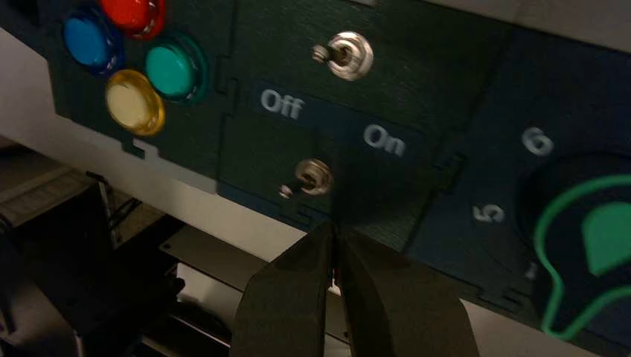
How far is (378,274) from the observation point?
3.36 inches

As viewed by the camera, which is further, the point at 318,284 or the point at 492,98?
the point at 492,98

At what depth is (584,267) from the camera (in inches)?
4.03

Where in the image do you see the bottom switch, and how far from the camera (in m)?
(311, 179), 0.145 m

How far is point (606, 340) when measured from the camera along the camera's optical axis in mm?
130

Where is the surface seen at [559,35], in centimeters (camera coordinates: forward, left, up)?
(9.8, -7.7, 4.4)

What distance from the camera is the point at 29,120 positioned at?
315mm

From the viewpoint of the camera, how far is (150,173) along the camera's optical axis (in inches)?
11.64

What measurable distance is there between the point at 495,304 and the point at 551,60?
104 mm

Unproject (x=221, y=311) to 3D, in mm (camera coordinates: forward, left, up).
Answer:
(457, 135, -196)

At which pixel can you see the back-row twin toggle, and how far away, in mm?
(346, 54), 118 mm

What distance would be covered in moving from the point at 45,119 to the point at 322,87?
12.67 inches

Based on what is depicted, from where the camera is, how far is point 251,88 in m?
0.138

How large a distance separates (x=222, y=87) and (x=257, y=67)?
0.81 inches

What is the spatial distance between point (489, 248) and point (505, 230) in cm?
1.1

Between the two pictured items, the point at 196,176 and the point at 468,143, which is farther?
the point at 196,176

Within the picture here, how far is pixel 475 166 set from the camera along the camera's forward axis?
12.1 cm

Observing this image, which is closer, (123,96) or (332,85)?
(332,85)

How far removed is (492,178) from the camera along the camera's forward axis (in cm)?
12.1
